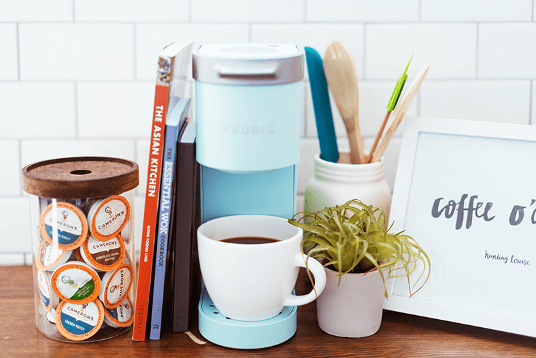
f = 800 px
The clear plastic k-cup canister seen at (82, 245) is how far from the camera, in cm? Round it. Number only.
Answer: 81
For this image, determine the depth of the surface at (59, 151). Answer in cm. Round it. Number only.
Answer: 102
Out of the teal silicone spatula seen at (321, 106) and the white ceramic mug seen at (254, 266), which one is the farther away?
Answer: teal silicone spatula
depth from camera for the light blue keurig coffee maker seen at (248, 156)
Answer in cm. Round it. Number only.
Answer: 77
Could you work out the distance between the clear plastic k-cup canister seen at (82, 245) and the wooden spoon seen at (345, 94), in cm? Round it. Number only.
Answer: 34
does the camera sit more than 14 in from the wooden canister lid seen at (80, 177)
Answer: yes
